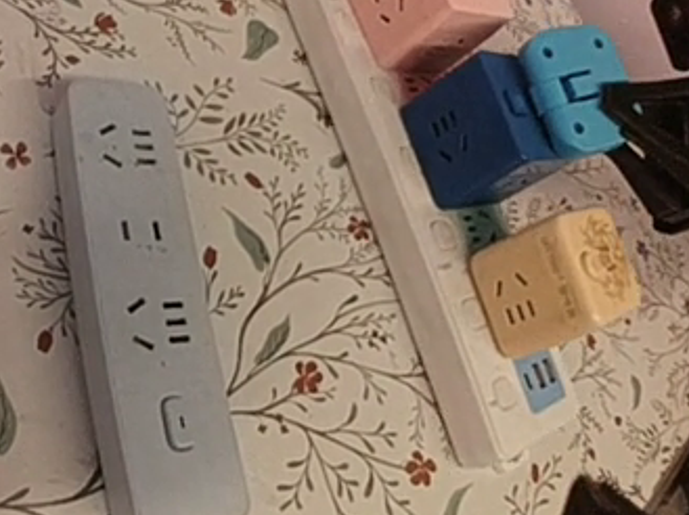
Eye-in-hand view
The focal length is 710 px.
What's the camera depth reading for the surface at (254,197), in centimeters? Round it.
33 cm
Guess how far the surface at (687,153) is from the lens. Use centimeters. Round it.
32 cm
What distance is the surface at (516,392) from the camera at, in centimeters? Round it.
35 cm
Less than 20 cm from the camera: is that where the surface at (294,346) is?
no
At what distance from the camera does the surface at (179,513) appear, in centimeters? Round it.
22 cm
Which one is more in the foreground, the surface at (560,304) or the surface at (51,126)?
the surface at (51,126)
So how far is the surface at (179,513) from the surface at (516,392), in centimeters? Round it.
19 cm
